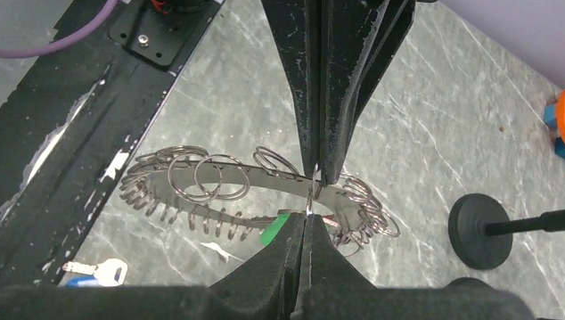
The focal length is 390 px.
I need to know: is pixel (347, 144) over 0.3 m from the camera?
no
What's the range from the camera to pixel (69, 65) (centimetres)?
approximately 41.8 cm
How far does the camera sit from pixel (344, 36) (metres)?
approximately 0.114 m
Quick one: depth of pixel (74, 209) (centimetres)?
approximately 38.6 cm
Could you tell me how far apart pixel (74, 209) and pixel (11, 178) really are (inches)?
approximately 2.3 in
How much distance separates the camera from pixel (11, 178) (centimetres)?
approximately 37.5 cm
